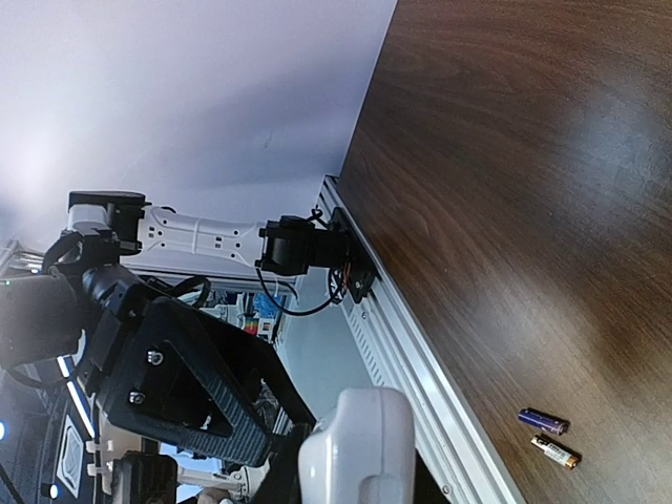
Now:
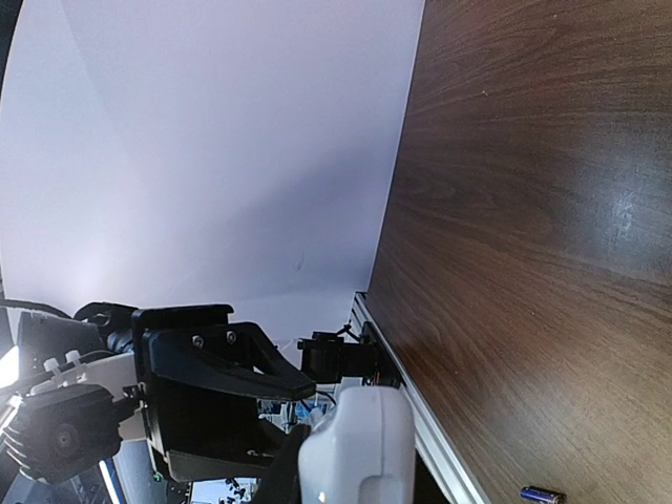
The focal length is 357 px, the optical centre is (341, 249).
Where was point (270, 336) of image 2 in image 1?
[231, 220]
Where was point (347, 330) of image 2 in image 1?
[317, 217]
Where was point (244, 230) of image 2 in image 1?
[208, 102]
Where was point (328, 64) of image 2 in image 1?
out of view
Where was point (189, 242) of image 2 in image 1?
[147, 116]
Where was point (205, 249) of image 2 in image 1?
[164, 124]
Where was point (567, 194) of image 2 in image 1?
[604, 89]
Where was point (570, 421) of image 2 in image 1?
[585, 341]
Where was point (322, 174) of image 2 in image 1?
[301, 45]
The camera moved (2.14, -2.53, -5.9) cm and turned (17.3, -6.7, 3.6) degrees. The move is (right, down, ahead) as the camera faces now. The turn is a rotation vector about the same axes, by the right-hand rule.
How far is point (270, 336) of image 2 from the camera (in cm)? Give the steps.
Match in image 1: (231, 220)
Lens distortion: small
Corrected for the turn = (231, 220) rotated by (-17.3, 6.7, -3.6) degrees = (275, 334)
Disparity in x = 275 - 270 = 5 px, too small to triangulate
Depth ≈ 79.8 cm
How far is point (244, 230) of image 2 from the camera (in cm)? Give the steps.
Match in image 1: (208, 102)
Lens distortion: too large to triangulate
Depth ≈ 71.7 cm
